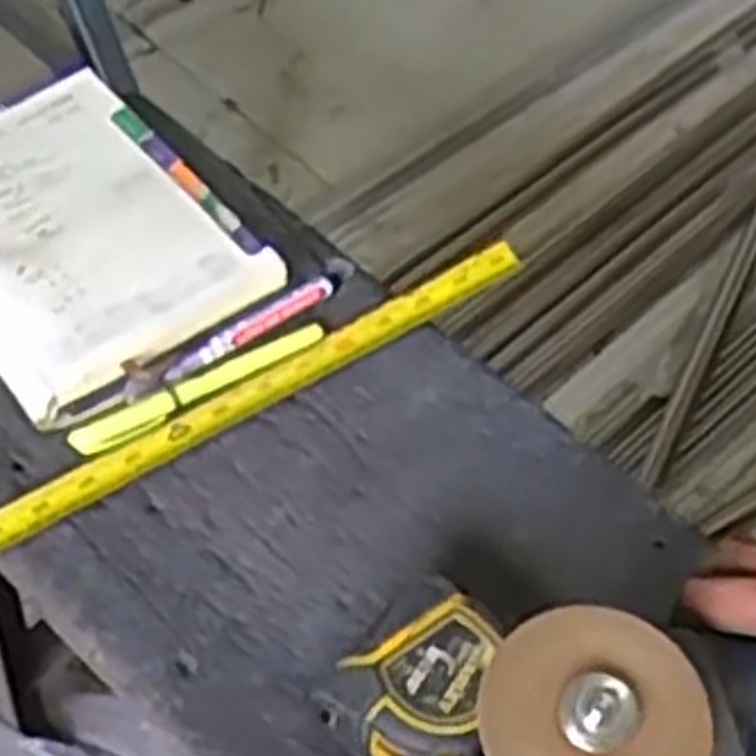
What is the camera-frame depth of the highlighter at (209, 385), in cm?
68.9
